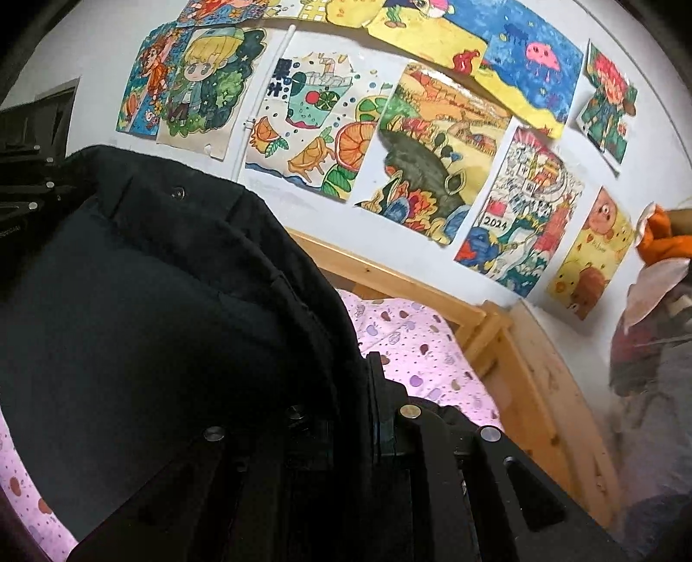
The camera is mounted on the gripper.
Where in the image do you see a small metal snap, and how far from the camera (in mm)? (177,191), 118 millimeters
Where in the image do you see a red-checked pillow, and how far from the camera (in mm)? No red-checked pillow in view, so I can't say.
